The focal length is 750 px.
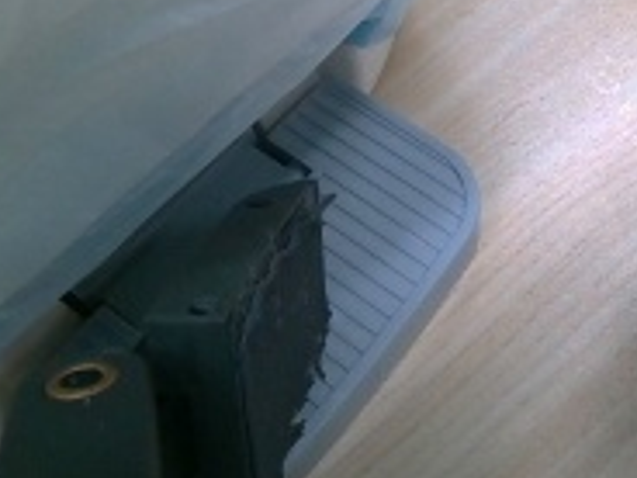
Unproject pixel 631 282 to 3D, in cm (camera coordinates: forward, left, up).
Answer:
(11.7, -5.1, -0.7)

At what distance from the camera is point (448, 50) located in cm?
15.3

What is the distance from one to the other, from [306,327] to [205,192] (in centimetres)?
4.0

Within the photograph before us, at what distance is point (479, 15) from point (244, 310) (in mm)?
104

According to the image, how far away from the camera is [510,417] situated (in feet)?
0.369

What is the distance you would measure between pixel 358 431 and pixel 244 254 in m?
0.048

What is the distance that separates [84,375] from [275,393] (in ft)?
0.062

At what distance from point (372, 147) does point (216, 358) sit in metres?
0.068

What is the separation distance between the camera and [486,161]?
5.38 inches

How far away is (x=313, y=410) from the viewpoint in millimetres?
113

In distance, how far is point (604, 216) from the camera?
0.406ft

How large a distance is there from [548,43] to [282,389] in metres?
0.097

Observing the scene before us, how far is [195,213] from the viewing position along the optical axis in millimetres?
121

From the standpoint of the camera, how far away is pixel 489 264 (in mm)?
126

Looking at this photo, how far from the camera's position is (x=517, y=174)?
0.133 m

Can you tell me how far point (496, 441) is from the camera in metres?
0.111

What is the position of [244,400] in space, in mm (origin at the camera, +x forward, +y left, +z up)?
(74, 7, -15)

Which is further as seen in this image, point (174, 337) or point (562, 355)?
point (562, 355)

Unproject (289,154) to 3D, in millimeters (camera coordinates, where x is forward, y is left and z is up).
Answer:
(132, 5, 15)

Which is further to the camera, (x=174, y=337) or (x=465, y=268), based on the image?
(x=465, y=268)

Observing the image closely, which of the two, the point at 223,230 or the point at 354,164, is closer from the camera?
the point at 223,230
